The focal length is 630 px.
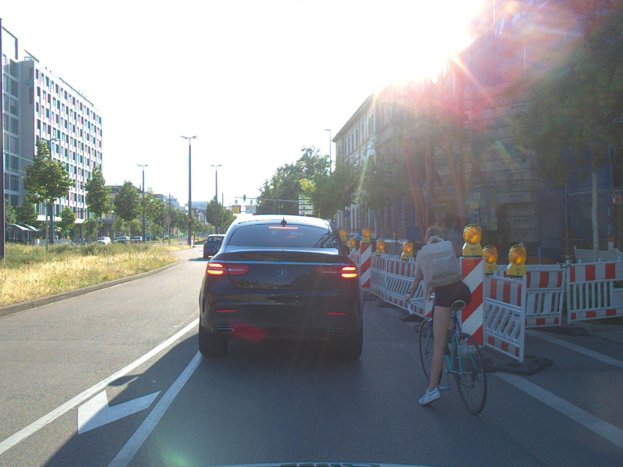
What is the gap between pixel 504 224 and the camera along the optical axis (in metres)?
16.1

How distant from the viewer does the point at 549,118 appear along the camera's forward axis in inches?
473

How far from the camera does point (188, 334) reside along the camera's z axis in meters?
9.36

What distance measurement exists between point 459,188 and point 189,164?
61063 mm

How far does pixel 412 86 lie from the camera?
50.7ft

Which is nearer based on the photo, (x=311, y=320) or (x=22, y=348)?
(x=311, y=320)

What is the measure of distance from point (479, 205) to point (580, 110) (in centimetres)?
406

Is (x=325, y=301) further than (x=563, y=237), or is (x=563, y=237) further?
(x=563, y=237)

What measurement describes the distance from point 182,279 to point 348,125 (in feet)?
150

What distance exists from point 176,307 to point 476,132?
9.44 meters

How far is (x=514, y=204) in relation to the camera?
16613 millimetres

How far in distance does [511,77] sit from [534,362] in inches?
267

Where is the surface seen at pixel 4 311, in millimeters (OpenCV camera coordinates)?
(-5356, 1309, 10873)

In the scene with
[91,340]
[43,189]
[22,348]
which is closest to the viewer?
[22,348]

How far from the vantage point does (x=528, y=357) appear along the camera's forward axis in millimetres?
7459

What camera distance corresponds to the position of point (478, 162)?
17.3 meters

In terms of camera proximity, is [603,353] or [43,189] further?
[43,189]

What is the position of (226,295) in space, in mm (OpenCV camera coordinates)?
(-942, 658, 6978)

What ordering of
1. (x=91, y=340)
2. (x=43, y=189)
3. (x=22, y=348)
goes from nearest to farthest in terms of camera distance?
1. (x=22, y=348)
2. (x=91, y=340)
3. (x=43, y=189)

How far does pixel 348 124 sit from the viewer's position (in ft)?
207

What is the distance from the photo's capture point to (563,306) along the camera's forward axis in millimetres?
11985

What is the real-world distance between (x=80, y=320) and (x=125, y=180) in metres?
41.1

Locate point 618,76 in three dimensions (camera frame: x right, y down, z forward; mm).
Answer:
(5144, -2514, 10646)
